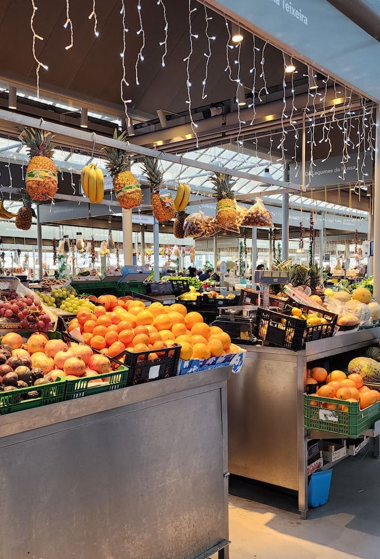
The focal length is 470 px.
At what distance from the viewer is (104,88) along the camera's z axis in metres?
6.88

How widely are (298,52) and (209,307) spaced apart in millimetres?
3295

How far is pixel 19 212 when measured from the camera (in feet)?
19.6

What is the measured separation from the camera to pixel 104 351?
2.54 metres

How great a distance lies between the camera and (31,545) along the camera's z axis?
6.21 feet

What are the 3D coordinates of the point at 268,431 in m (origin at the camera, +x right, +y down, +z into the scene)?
(0.57, 1.11, 3.43)

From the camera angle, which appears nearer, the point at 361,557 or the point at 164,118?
the point at 361,557

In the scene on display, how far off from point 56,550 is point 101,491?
0.29 m

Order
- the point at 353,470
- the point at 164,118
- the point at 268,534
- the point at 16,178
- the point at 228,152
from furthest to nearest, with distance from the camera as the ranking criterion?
the point at 228,152, the point at 16,178, the point at 164,118, the point at 353,470, the point at 268,534

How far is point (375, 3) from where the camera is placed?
4957 mm

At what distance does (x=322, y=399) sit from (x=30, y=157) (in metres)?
3.20

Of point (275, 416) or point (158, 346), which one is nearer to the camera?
point (158, 346)

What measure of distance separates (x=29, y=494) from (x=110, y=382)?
0.57 meters

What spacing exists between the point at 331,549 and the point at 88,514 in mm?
1608

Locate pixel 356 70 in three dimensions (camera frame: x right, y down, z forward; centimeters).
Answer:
(173, -217, 487)

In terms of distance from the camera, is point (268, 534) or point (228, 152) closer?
point (268, 534)

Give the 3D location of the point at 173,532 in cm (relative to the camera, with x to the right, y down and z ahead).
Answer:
(-9, 131, 243)

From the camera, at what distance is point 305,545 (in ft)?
9.43

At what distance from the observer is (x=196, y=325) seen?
299cm

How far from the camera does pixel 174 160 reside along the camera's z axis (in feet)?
13.9

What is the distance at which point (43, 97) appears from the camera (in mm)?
6559

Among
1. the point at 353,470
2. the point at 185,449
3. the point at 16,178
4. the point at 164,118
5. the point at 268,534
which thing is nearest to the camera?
the point at 185,449

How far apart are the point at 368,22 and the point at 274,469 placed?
4664mm
